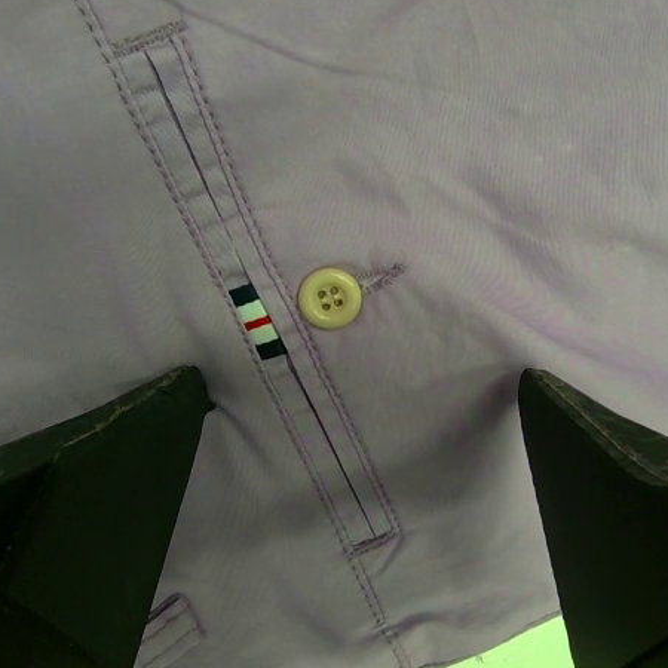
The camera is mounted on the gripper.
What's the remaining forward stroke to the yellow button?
14 millimetres
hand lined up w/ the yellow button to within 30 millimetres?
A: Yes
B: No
A
